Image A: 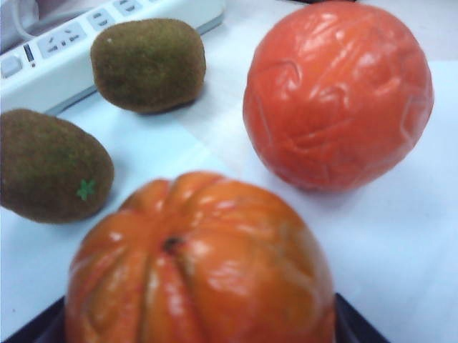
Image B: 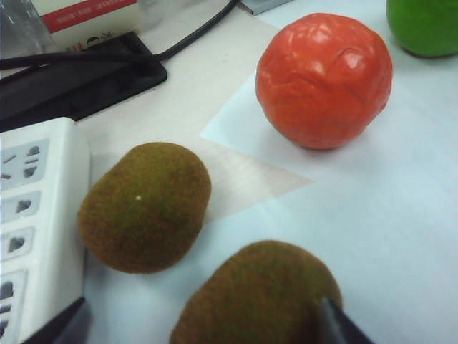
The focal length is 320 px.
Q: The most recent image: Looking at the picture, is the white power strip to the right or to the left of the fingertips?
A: left
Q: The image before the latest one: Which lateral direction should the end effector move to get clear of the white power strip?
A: right
